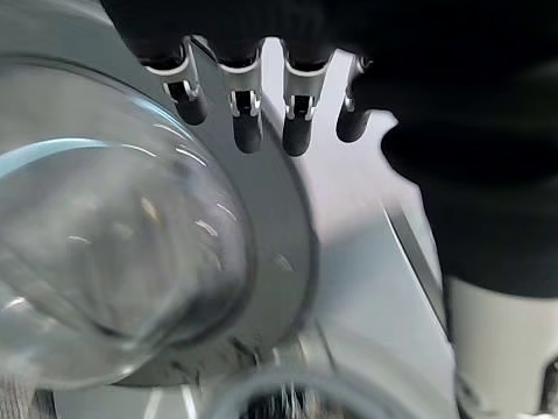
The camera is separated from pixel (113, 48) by 23.4 cm.
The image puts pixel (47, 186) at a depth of 27.4 cm.
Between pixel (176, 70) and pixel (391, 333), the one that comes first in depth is pixel (176, 70).
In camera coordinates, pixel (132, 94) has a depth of 25.0 cm.
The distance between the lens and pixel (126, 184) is 27.7 cm.
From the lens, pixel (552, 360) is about 6.6 cm away.
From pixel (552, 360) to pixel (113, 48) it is 26.4 cm.
